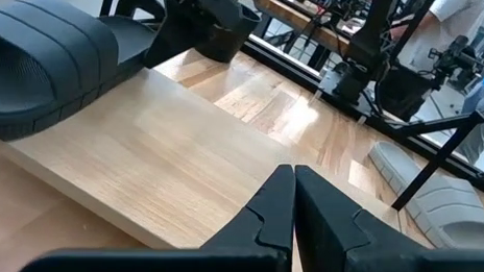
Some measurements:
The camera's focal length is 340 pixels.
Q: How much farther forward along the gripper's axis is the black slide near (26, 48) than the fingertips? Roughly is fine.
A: Approximately 14 centimeters.
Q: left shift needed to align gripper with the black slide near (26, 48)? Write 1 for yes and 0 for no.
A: 1
